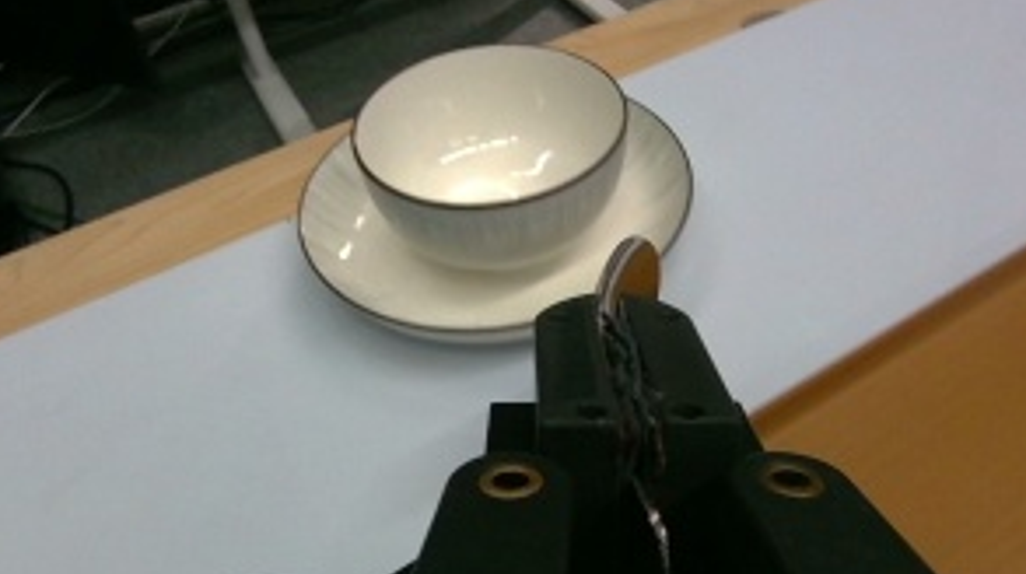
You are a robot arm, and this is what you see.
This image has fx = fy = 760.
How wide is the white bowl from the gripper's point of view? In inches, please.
4.3
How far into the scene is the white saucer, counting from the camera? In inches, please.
13.2
